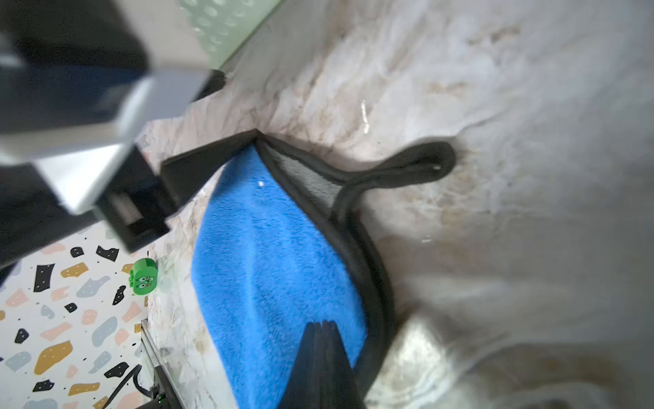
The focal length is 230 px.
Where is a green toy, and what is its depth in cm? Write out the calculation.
Pixel: (144, 269)
Opposite edges: (143, 258), (143, 294)
Size in the image = 294 − 258 = 36 px
Physical size ≈ 6.9 cm
Distance = focal length × physical size ÷ size in the image = 230 × 6.9 ÷ 36 = 44.1 cm
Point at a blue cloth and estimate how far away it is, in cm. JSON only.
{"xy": [271, 278], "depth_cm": 14.4}
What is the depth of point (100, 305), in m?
0.541
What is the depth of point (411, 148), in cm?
10.4
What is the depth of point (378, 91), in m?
0.117
